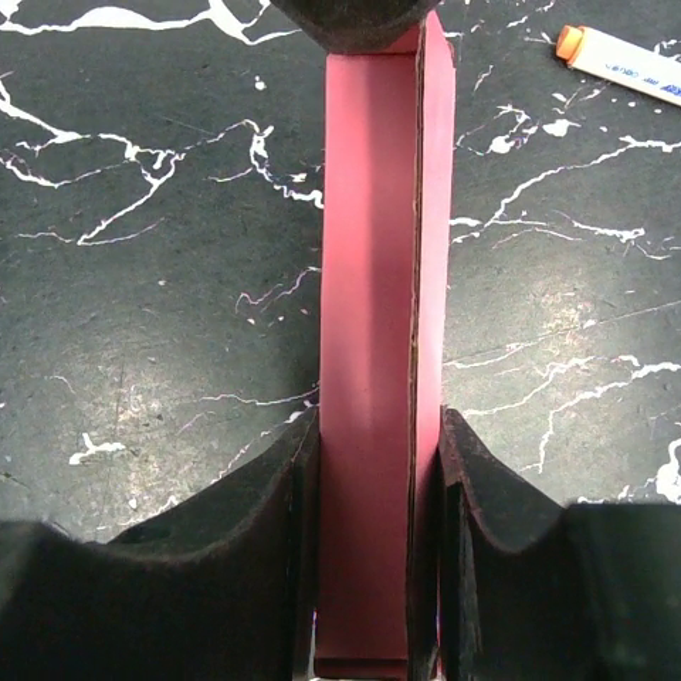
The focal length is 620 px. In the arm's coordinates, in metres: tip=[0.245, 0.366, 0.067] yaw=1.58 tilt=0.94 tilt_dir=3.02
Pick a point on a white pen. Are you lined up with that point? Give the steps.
White pen: pixel (598, 53)
Going straight down, the gripper lands at: (380, 419)
Offset right in the picture ≈ 0.080 m
Offset up in the picture ≈ 0.120 m
Picture right, in the arm's axes = (cos(yaw), sin(yaw)) = (cos(1.58), sin(1.58)) = (-0.009, 1.000)
Picture up, in the arm's axes = (-sin(yaw), cos(yaw)) = (-1.000, -0.009)
Move = offset right · picture right + offset up · picture up = 0.080 · (-0.009, 1.000) + 0.120 · (-1.000, -0.009) = (-0.121, 0.079) m
Target = tip + move = (0.245, 0.366) + (-0.121, 0.079) = (0.124, 0.445) m
Distance to move = √((-0.121)² + 0.079²) = 0.145 m
Lined up (within 0.02 m)? 0.145 ≥ 0.02, so no
